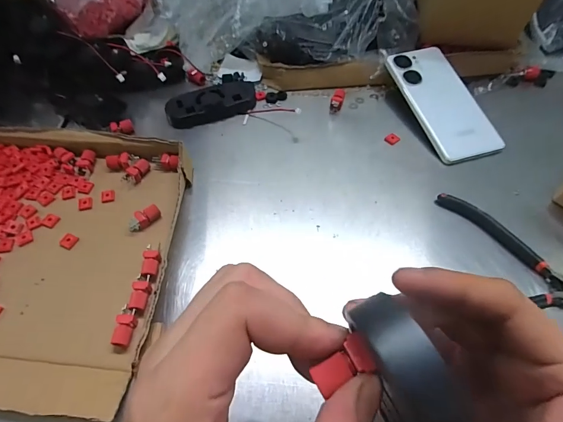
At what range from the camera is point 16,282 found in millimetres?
290

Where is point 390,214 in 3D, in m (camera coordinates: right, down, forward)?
(0.108, 0.004, 0.353)

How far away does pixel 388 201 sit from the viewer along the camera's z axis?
1.188ft

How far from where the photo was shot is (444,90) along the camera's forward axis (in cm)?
43.1

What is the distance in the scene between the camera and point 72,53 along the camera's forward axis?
439 mm

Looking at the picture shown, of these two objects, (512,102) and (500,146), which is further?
(512,102)

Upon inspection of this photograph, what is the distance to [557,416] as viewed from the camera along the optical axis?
5.62 inches

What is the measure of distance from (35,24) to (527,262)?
646mm

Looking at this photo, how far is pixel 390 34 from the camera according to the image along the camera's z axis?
452 millimetres

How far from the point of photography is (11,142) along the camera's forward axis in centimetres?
37.5

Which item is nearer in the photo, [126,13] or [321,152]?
[321,152]

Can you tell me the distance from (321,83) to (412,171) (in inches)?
6.80

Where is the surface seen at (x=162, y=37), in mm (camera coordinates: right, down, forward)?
(-182, -266, 511)

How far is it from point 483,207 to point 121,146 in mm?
390

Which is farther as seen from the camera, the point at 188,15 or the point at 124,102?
the point at 188,15

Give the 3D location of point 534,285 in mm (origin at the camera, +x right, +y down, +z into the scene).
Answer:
(215, 63, 313)

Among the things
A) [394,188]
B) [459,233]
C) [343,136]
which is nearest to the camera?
[459,233]

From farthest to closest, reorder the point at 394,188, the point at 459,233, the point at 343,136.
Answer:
the point at 343,136, the point at 394,188, the point at 459,233

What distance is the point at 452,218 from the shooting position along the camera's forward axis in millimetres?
349

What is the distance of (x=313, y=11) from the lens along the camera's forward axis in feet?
1.373

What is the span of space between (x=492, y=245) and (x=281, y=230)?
0.193m

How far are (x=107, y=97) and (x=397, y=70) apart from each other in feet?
1.209

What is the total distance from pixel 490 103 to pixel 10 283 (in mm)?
579
